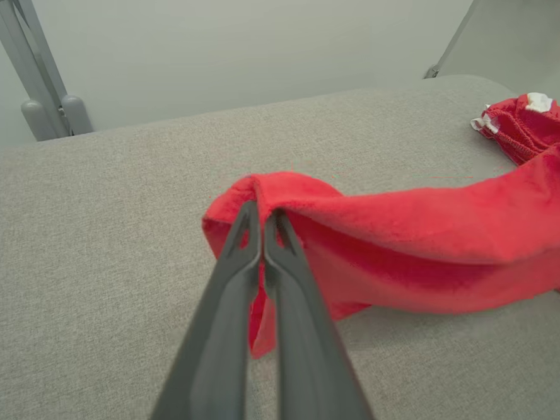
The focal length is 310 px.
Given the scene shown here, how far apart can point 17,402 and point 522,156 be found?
0.55 m

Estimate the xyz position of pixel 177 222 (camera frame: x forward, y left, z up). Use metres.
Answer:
(0.269, 0.091, -0.011)

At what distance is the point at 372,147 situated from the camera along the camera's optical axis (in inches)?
15.05

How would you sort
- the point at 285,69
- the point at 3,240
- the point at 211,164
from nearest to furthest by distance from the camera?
the point at 3,240
the point at 211,164
the point at 285,69

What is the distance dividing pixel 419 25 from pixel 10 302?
892mm

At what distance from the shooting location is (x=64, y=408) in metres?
0.18

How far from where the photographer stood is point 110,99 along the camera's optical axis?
21.99 inches

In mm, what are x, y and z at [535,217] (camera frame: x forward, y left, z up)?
(184, -145, -4)

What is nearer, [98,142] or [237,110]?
[98,142]

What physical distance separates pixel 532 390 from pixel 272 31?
0.64 m

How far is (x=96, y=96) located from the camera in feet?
1.78

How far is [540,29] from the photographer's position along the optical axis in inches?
86.65

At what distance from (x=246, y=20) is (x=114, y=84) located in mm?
276

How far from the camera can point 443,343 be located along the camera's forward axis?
0.845 ft

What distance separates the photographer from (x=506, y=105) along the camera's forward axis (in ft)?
1.38

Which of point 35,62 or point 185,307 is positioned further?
point 35,62

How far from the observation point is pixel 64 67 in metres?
0.48
